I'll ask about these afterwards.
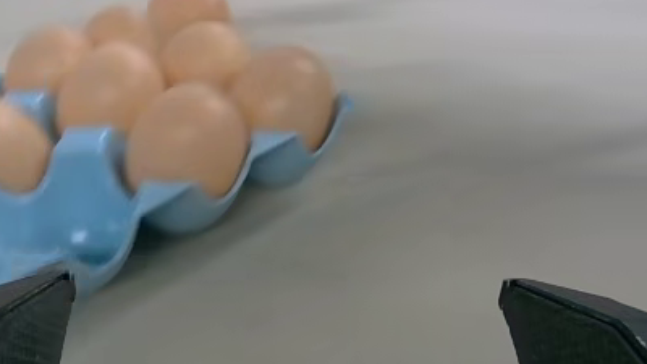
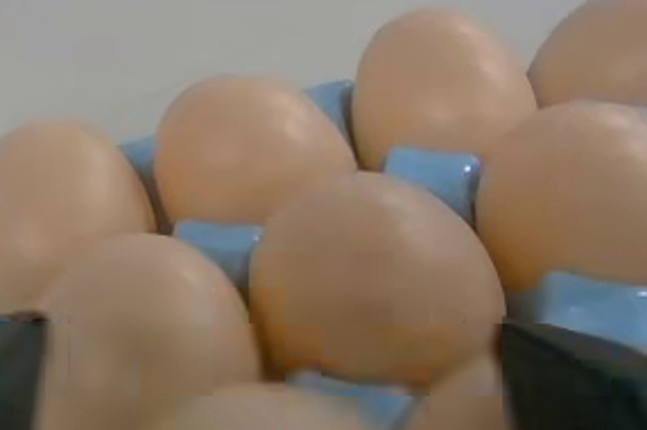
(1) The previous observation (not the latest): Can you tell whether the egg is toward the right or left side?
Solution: left
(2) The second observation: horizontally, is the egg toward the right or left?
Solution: right
